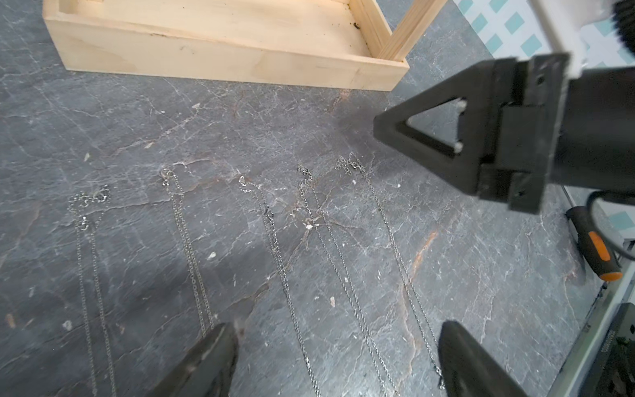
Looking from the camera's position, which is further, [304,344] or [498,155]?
[304,344]

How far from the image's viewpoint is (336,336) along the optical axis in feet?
0.63

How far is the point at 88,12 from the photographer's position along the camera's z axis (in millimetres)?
212

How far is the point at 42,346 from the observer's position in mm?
138

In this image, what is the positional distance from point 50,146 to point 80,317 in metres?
0.10

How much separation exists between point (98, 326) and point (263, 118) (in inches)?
6.70

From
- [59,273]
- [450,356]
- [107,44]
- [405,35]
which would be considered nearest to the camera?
[450,356]

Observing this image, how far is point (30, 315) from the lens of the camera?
0.462 ft

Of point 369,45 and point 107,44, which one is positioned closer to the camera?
point 107,44

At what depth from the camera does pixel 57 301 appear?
0.15 m

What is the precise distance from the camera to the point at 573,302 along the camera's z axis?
1.015ft

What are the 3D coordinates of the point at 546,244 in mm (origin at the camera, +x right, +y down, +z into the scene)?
(298, 55, 336)

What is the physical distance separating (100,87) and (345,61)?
0.20 metres

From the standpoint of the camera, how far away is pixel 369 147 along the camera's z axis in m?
0.28

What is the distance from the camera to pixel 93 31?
0.17 metres

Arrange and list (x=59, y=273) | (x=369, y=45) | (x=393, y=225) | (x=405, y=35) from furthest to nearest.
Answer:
(x=369, y=45)
(x=405, y=35)
(x=393, y=225)
(x=59, y=273)

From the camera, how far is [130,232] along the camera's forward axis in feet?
0.56

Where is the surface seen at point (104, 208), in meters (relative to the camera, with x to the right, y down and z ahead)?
(-0.126, 0.005, 0.169)

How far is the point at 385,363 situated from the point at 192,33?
0.26m

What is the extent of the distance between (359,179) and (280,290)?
0.12 m

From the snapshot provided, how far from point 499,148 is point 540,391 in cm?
24.9

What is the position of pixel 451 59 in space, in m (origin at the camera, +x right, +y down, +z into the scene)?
(0.229, -0.222, 0.440)
